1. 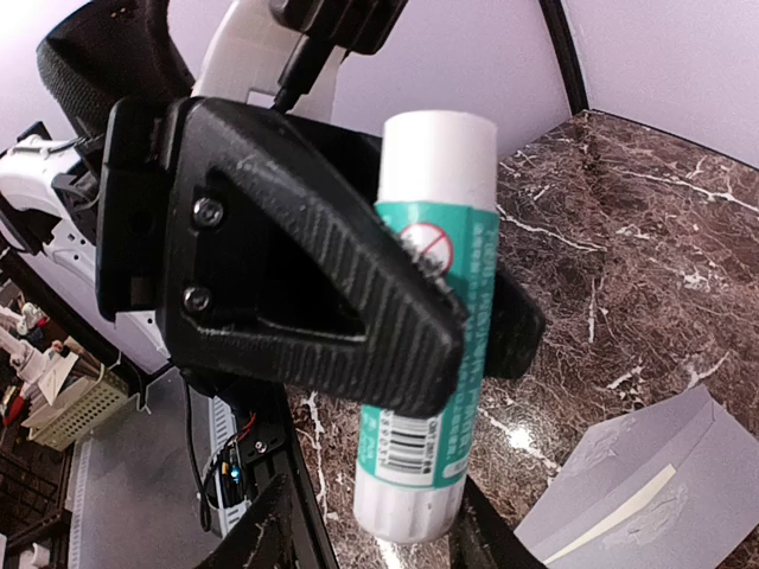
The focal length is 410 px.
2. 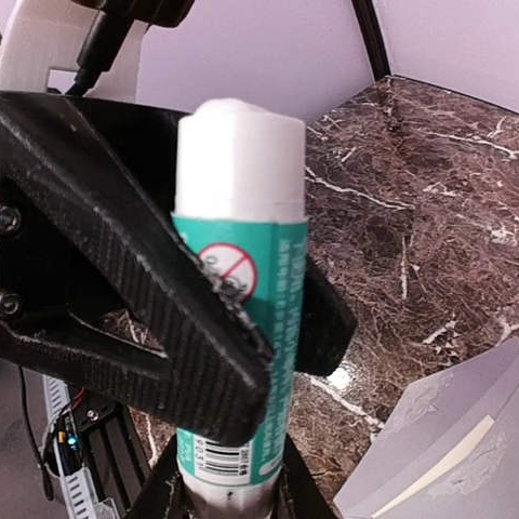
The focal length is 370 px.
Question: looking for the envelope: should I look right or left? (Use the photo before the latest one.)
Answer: right

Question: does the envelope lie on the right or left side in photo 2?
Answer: right

